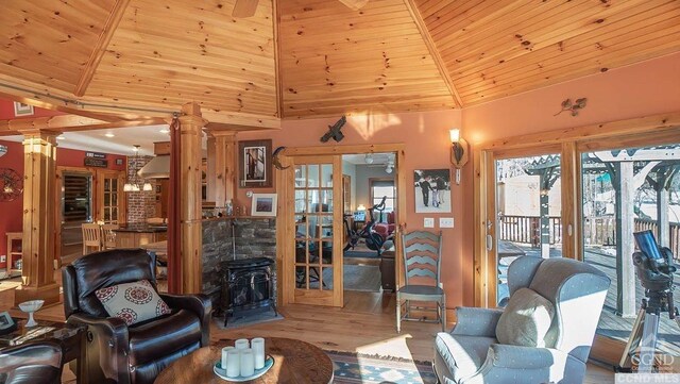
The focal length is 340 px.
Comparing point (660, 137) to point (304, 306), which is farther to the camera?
point (304, 306)

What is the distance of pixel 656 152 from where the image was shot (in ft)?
8.72

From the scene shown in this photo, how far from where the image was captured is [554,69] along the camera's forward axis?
9.93 feet

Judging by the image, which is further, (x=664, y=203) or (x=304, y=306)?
(x=304, y=306)

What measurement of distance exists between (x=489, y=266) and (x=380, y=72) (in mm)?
2444

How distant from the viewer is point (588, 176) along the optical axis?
3.06 meters

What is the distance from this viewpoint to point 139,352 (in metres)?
2.33

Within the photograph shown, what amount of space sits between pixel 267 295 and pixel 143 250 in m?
1.48

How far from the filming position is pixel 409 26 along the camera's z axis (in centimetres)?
313

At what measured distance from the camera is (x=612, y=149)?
2.87m

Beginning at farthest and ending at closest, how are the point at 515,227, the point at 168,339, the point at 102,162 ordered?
1. the point at 102,162
2. the point at 515,227
3. the point at 168,339

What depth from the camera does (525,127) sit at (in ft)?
11.1

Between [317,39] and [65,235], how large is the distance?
791 centimetres

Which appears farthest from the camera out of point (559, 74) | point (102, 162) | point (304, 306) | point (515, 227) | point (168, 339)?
point (102, 162)

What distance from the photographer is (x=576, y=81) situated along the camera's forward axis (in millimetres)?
2986

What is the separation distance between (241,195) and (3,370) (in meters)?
3.32

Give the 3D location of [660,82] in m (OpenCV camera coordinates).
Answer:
(2.33, -0.80, 2.49)

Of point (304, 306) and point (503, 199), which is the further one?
point (304, 306)

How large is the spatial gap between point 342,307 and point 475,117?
9.31ft

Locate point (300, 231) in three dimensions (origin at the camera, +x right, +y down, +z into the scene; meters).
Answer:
(-0.54, 0.53, 4.65)

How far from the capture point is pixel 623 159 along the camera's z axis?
286cm

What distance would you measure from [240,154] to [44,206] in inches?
108

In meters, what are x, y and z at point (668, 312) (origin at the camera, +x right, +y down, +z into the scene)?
(2.29, 0.84, 2.38)
